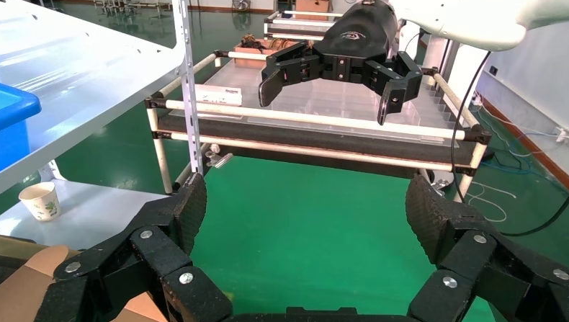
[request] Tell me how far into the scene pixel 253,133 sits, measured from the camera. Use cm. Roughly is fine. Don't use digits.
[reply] one hundred four centimetres
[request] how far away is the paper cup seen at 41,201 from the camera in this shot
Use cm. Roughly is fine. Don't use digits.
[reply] seventy-eight centimetres
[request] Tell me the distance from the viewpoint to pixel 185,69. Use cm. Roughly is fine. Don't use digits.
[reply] sixty-two centimetres
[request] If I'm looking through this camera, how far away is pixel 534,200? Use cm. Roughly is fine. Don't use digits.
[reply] one hundred ninety-one centimetres
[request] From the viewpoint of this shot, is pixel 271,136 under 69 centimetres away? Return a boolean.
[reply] false
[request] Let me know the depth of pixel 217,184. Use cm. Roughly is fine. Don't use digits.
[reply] seventy-five centimetres
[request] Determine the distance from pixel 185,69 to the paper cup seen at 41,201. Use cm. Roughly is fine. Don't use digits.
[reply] fifty-two centimetres
